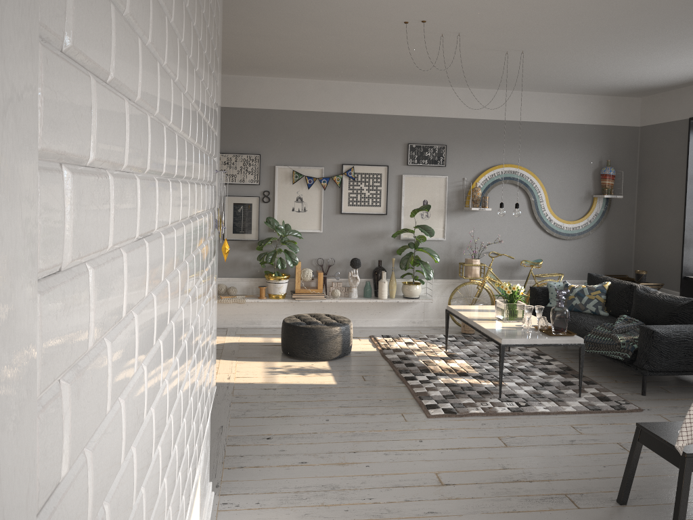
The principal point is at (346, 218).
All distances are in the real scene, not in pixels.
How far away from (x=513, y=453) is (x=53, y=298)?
382cm

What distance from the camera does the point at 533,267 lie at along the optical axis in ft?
24.5

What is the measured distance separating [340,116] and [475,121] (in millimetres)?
1716

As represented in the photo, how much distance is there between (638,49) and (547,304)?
117 inches

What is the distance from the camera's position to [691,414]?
2.62m

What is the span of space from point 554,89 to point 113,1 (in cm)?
729

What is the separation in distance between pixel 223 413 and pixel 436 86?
15.6 feet

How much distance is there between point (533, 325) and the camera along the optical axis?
17.7 ft

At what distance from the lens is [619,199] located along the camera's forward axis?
25.8 feet

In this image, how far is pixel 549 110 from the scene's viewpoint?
7.65 metres

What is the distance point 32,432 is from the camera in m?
0.57

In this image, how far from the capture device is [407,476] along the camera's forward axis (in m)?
3.52

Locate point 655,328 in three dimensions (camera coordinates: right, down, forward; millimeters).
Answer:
(2610, 920, 5058)

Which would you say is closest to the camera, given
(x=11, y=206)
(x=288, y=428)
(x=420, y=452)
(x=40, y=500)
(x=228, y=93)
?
(x=11, y=206)

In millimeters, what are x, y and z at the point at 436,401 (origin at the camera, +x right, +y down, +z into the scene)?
(713, 1442, 4726)

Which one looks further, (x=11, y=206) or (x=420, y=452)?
(x=420, y=452)

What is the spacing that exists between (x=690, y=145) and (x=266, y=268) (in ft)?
16.9

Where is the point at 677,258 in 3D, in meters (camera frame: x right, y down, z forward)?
(3.92, 0.46, 7.08)

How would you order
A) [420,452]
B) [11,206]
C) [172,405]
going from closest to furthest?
[11,206], [172,405], [420,452]

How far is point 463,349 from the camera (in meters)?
6.39

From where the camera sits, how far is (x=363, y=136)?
7.32 meters

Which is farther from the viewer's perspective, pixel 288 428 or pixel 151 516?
pixel 288 428

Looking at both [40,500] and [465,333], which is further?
[465,333]
